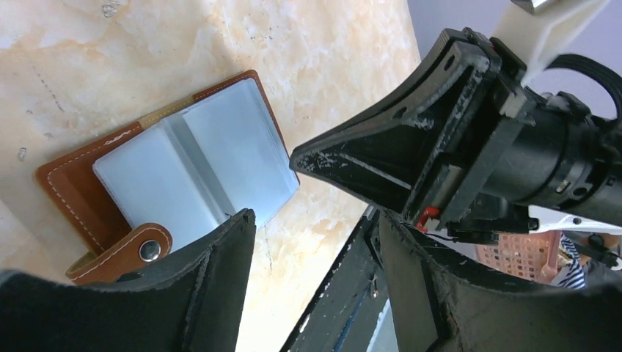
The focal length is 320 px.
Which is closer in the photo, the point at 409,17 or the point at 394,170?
the point at 394,170

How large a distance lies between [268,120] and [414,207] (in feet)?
0.392

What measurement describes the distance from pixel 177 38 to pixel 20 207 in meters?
0.125

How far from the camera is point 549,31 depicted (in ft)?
0.414

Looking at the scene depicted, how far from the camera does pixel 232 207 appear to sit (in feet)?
0.690

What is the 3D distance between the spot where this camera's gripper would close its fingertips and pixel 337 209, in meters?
0.187

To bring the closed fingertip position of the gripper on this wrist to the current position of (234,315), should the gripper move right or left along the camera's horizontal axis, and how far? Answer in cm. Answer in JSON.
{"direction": "left", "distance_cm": 2.9}

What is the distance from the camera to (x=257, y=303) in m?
0.246

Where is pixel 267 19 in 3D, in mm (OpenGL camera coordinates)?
(-40, 129, -260)

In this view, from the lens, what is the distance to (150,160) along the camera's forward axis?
16.5cm

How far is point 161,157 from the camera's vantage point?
171 mm

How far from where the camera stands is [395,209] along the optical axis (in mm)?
194

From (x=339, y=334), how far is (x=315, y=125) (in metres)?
0.216

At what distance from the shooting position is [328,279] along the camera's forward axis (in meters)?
0.320

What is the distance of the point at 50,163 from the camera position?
14.5 cm

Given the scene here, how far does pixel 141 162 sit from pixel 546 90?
0.637 metres

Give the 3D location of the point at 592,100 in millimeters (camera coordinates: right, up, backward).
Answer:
(457, 126, -518)

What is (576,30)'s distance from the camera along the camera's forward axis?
125 mm

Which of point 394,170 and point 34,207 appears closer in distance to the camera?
point 34,207

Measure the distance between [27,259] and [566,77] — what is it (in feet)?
2.272

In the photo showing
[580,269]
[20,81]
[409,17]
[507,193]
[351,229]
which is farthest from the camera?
[580,269]

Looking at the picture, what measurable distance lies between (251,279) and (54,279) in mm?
122

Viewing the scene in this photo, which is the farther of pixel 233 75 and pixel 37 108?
pixel 233 75

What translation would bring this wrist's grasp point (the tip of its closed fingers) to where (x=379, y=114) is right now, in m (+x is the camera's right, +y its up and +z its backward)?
(0.036, 0.055, -0.033)

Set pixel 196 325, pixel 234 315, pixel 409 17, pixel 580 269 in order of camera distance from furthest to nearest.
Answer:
pixel 580 269
pixel 409 17
pixel 234 315
pixel 196 325

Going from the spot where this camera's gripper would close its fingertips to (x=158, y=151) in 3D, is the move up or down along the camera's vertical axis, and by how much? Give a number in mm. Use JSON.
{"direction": "up", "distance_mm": 33}

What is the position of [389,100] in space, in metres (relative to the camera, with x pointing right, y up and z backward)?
(0.043, 0.044, -0.183)
